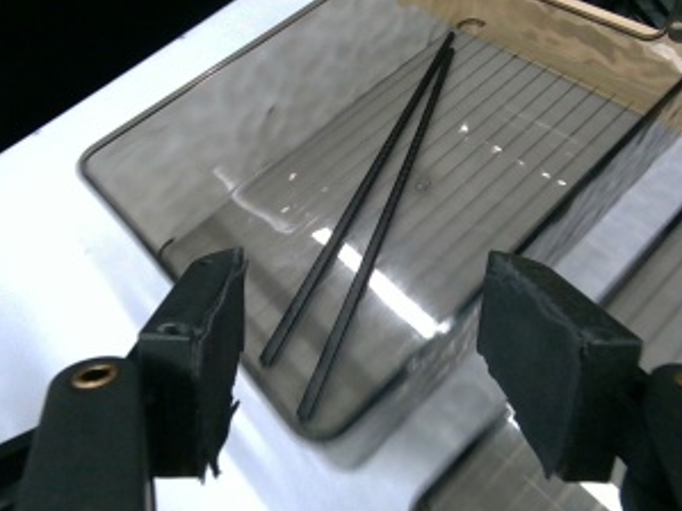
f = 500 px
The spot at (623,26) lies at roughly 10.5 inches from the camera.
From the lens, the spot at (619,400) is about 2.8 inches away.
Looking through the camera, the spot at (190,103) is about 8.8 inches away.
